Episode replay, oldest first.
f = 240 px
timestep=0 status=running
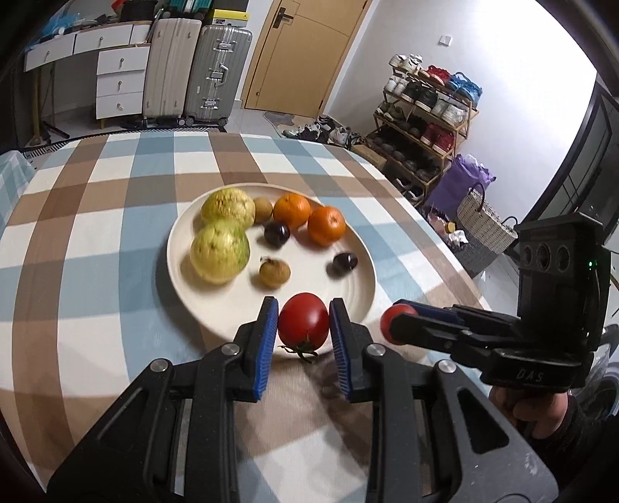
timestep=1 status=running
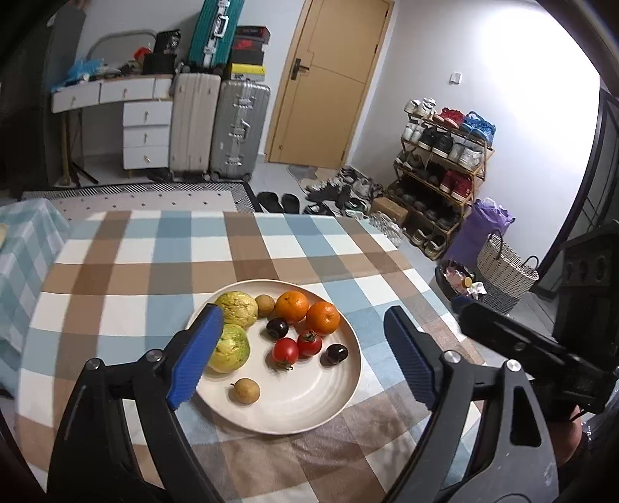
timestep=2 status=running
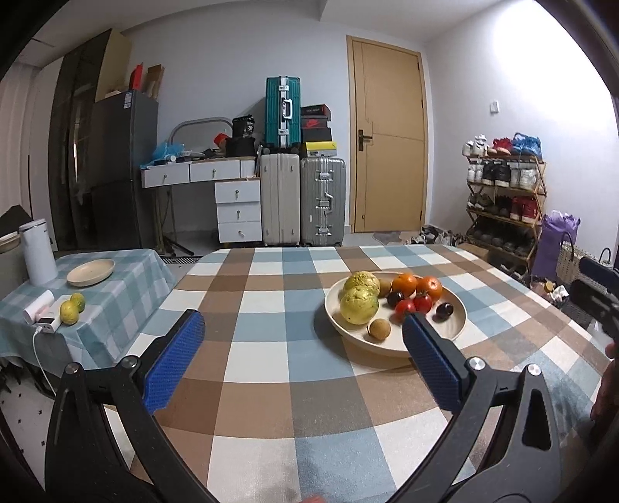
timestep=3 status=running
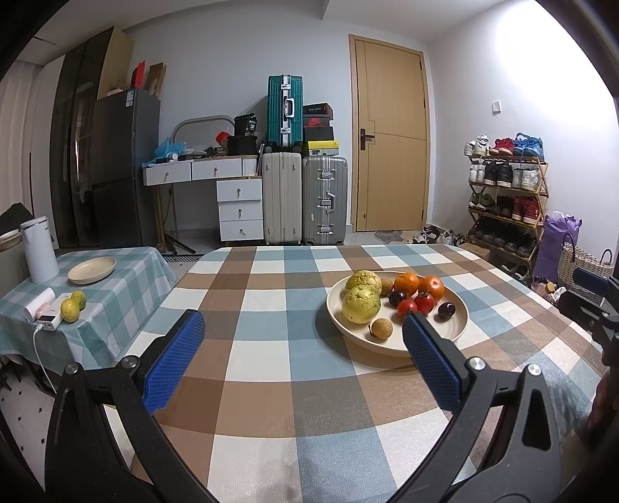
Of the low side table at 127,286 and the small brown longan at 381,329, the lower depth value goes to the small brown longan.
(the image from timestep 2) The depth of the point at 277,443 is 13.6 centimetres.
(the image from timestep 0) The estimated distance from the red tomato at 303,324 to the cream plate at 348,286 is 13.1 centimetres.
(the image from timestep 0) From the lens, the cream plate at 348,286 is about 23.9 centimetres away.
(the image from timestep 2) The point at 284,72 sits 191.3 centimetres from the camera.
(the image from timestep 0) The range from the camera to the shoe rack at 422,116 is 141.0 centimetres.
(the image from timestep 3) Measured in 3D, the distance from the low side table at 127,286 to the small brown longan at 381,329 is 70.0 centimetres.
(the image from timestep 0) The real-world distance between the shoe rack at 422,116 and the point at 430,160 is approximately 33.6 centimetres.
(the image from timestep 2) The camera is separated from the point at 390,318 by 29.8 centimetres.
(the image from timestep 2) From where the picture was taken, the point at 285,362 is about 23.1 centimetres away.
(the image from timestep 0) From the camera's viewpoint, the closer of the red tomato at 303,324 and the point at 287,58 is the red tomato at 303,324.
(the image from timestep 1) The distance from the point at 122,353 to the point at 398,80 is 268.1 centimetres.
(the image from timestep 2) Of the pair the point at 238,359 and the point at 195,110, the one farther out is the point at 195,110.
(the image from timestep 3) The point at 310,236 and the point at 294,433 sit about 176.2 centimetres from each other.
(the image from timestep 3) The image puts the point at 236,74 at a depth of 184.2 centimetres.
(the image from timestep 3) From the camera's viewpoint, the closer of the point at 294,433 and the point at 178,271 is the point at 294,433.
